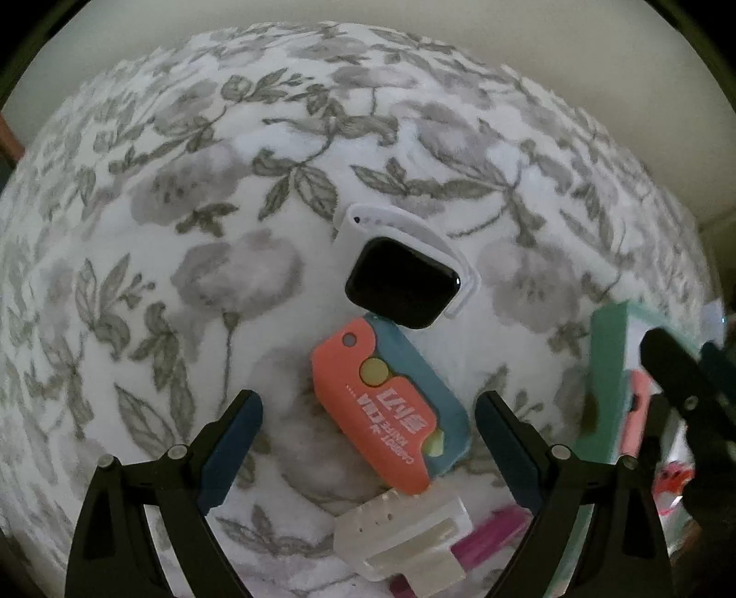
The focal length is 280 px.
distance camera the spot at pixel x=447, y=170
Approximately 14.6 cm.
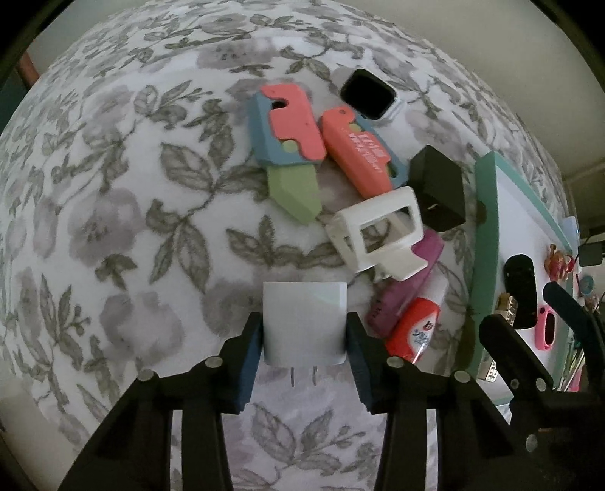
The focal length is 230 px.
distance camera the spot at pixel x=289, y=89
Approximately 13.1 cm.
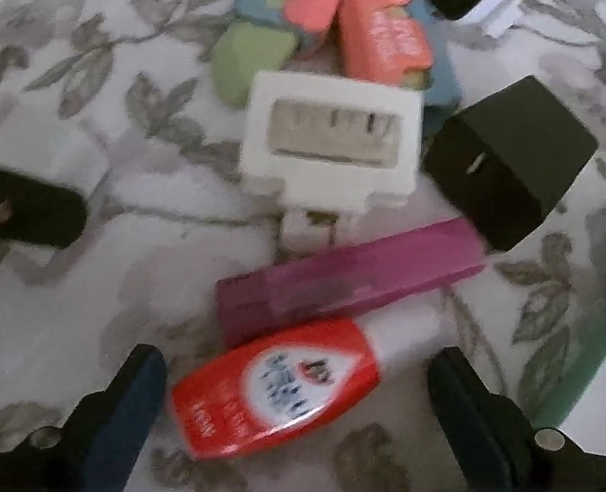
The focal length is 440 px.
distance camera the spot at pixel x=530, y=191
Approximately 11.2 cm.
